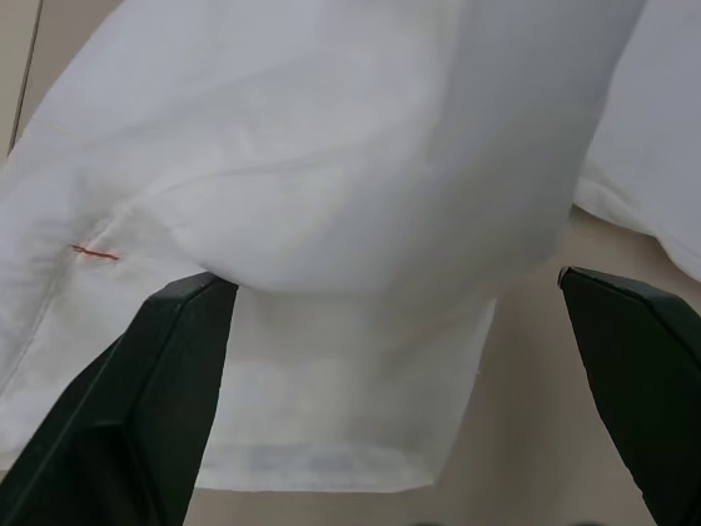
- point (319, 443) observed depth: 12.7 centimeters
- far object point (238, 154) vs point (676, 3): Point (676, 3)
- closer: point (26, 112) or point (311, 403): Point (311, 403)
